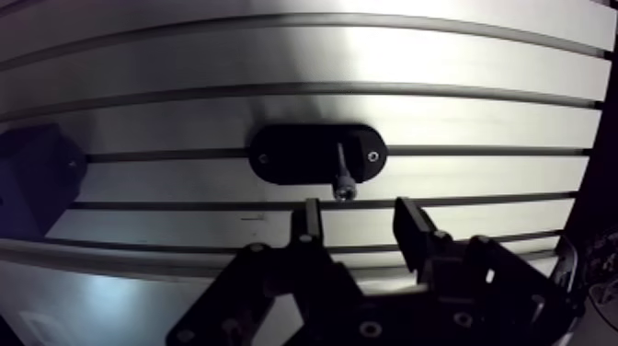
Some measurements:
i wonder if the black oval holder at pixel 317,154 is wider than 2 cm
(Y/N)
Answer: Y
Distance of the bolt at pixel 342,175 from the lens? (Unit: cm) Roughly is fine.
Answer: 23 cm
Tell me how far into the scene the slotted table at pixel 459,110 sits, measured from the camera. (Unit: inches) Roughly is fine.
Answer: 10 in
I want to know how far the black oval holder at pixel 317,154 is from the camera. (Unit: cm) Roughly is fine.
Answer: 26 cm
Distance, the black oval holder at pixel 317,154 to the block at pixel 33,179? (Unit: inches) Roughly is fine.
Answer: 9 in
